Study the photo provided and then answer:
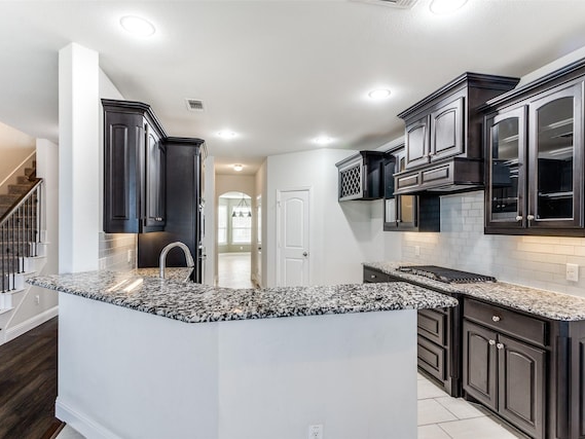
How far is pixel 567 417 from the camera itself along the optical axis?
1886mm

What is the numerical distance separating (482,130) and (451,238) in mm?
1269

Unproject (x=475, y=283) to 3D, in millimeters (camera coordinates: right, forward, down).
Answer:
(1522, 2817, 530)

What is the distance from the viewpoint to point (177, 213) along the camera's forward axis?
3.77m

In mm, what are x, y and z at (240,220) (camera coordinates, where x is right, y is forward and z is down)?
(-2309, 14996, 46)

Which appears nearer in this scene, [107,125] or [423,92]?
[107,125]

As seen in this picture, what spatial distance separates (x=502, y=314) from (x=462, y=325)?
0.45 metres

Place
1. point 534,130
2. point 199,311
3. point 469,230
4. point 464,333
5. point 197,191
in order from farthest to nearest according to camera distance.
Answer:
point 197,191, point 469,230, point 464,333, point 534,130, point 199,311

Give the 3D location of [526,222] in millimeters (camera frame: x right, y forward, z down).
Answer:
(1557, 2248, 21)

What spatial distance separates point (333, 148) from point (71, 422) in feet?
15.2

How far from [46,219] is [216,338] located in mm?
4778

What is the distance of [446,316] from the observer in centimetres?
276

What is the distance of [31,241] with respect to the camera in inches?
187

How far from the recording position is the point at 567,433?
1884 mm

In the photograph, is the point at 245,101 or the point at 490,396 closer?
the point at 490,396

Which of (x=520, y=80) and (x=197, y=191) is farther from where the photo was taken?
(x=197, y=191)

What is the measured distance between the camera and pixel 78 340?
209 cm

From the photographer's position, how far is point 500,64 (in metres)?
2.50

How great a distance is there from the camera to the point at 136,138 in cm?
262

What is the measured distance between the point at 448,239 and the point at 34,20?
3783 mm

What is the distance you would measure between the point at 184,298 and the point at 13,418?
6.37ft

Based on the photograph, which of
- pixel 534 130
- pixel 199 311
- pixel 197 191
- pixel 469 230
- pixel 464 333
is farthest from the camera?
pixel 197 191

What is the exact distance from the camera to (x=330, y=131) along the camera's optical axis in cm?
446
